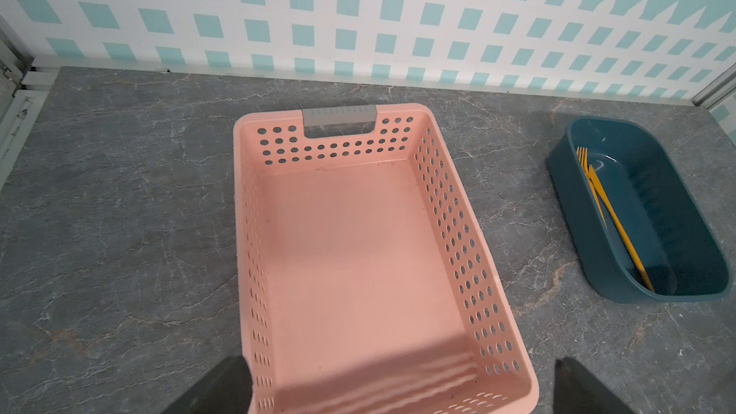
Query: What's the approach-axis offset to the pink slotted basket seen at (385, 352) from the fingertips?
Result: Close to 15.5 cm.
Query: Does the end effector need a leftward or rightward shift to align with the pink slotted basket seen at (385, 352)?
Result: Left, as far as I can tell.
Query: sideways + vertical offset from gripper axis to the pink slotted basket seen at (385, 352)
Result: You'd move 1.2 cm left and 18.3 cm down.
